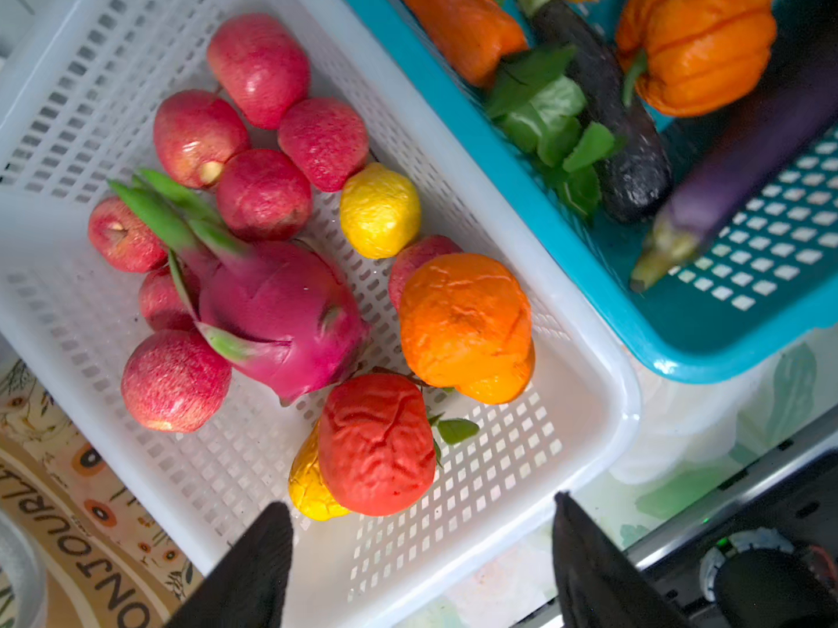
the on-screen vertical direction for getting the white basket at pixel (113, 49) to the dragon fruit at pixel (276, 312) is down
The white basket at pixel (113, 49) sits, compared with the dragon fruit at pixel (276, 312), to the left in the photo.
Toward the dragon fruit at pixel (276, 312), the orange fruit at pixel (466, 305) needs a camera-frame move of 101 mm left, 5 mm down and 48 mm forward.
